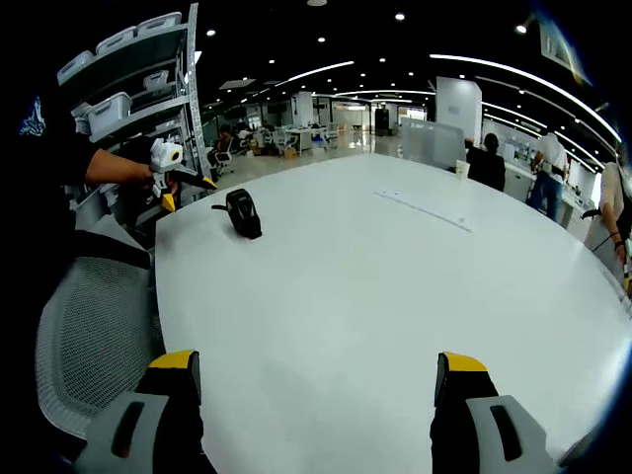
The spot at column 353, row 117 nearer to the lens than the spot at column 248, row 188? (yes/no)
no
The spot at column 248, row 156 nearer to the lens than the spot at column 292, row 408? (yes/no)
no
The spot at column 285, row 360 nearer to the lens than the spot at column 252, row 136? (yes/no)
yes
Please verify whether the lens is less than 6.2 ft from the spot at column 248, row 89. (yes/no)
no
